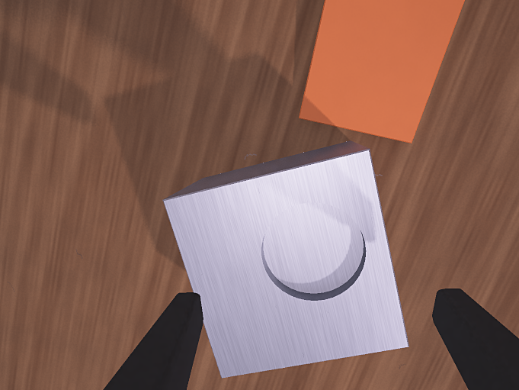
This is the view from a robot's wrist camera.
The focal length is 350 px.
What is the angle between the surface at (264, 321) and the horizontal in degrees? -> Approx. 0°
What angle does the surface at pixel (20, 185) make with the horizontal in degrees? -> Approx. 0°
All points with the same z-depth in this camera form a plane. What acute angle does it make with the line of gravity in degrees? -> Approx. 76°
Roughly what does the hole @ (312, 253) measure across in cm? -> Approx. 4 centimeters
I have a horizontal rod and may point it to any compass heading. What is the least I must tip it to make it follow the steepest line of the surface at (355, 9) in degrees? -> Approx. 12°
